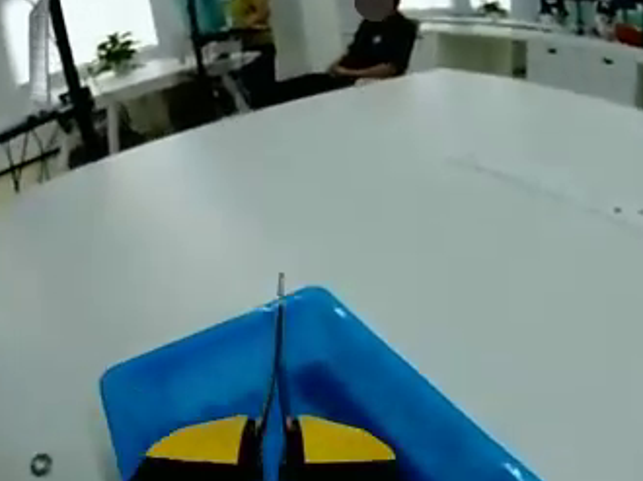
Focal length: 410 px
- Do you think the point at <361, 273> or the point at <330, 36> is closer to the camera?
- the point at <361, 273>
- Would the point at <180, 230> be more than 7.4 in from the camera in this shot? (Y/N)
- Y
- How far does the camera sit from the point at <554, 166>?
- 17.7 in
- How far does the point at <392, 182> lie from the point of view of this shot?
- 17.6 in
